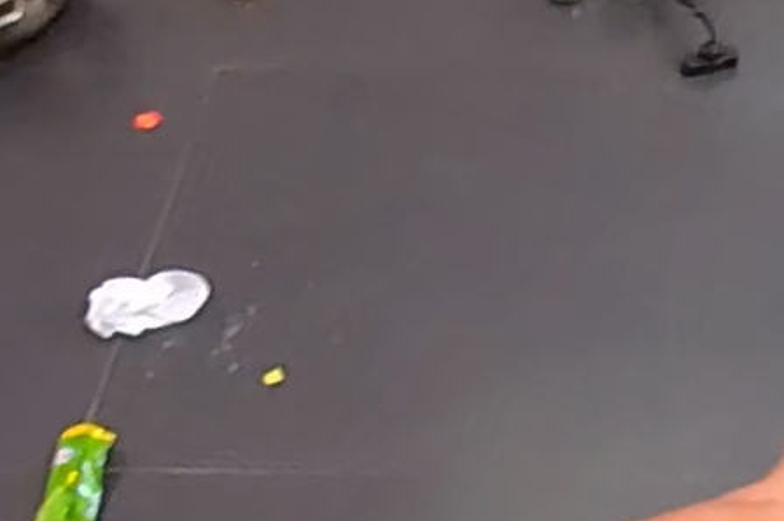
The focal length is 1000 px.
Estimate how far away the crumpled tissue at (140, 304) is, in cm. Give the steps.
Edges: (83, 315), (211, 294)
Physical size ≈ 14.0 cm
Apparent size = √((211 − 83)² + (315 − 294)²) = 130 px
Distance from the camera = focal length × physical size / apparent size = 1000 × 14.0 / 130 = 107.7 cm
